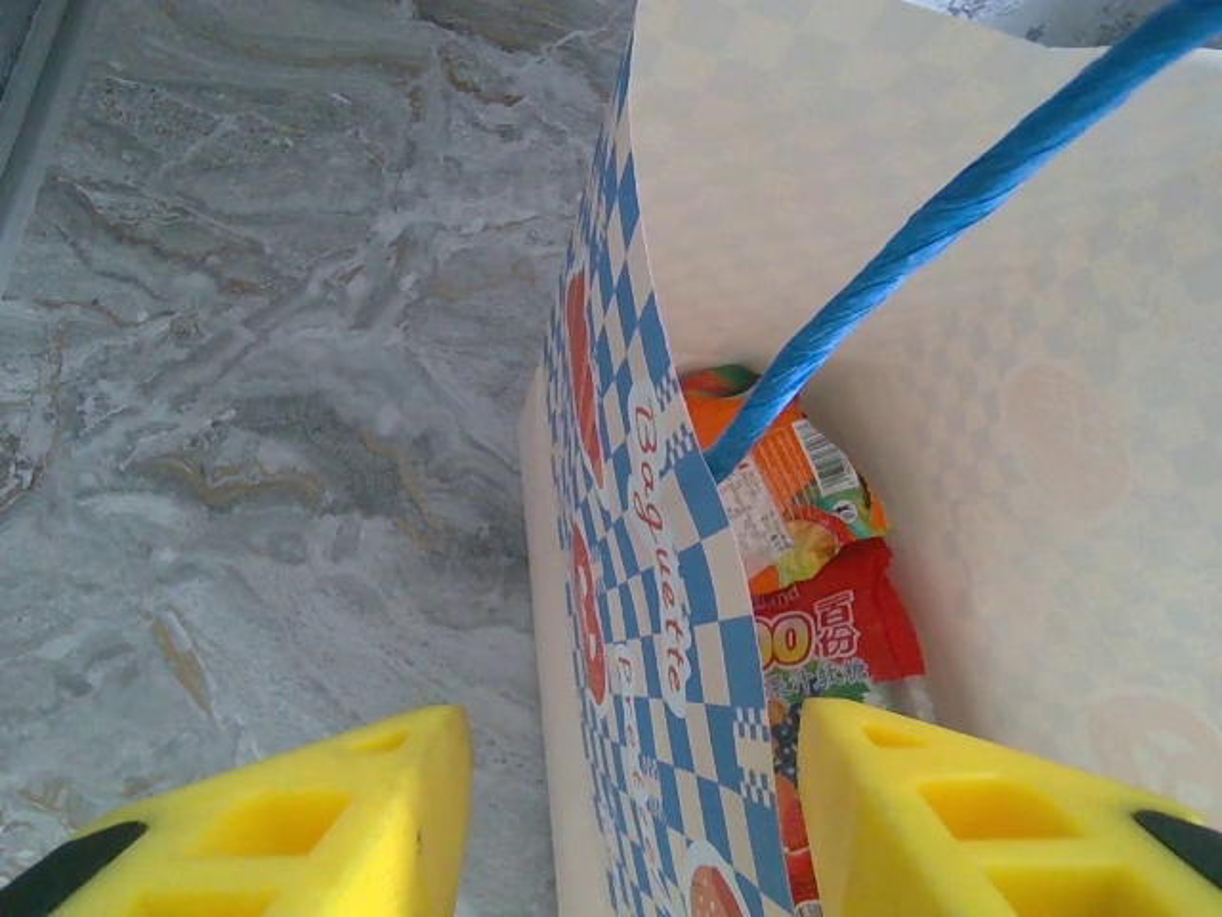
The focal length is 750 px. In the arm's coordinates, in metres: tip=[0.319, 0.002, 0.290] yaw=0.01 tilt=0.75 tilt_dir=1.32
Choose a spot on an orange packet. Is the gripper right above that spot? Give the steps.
Orange packet: at (774, 488)
Spot straight below the gripper: (493, 691)
Error right in the image ~ 0.115 m
Error up in the image ~ 0.087 m
Image right, in the arm's axes = (cos(yaw), sin(yaw)) = (cos(0.01), sin(0.01)) = (1.000, 0.010)
Image up, in the arm's axes = (-sin(yaw), cos(yaw)) = (-0.010, 1.000)
Move = error right * image right + error up * image up = 0.115 * (1.000, 0.010) + 0.087 * (-0.010, 1.000) = (0.114, 0.088) m
New position = tip + move = (0.319, 0.002) + (0.114, 0.088) = (0.433, 0.090) m
Length of the move = sqrt(0.114**2 + 0.088**2) = 0.144 m
Lined up (within 0.02 m)? 0.144 >= 0.02, so no
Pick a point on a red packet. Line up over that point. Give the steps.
Red packet: at (841, 631)
Spot straight below the gripper: (493, 691)
Error right in the image ~ 0.138 m
Error up in the image ~ 0.025 m
Image right, in the arm's axes = (cos(yaw), sin(yaw)) = (cos(0.01), sin(0.01)) = (1.000, 0.010)
Image up, in the arm's axes = (-sin(yaw), cos(yaw)) = (-0.010, 1.000)
Move = error right * image right + error up * image up = 0.138 * (1.000, 0.010) + 0.025 * (-0.010, 1.000) = (0.138, 0.026) m
New position = tip + move = (0.319, 0.002) + (0.138, 0.026) = (0.457, 0.028) m
Length of the move = sqrt(0.138**2 + 0.026**2) = 0.140 m
Lined up before the move (within 0.02 m)? 0.140 >= 0.02, so no
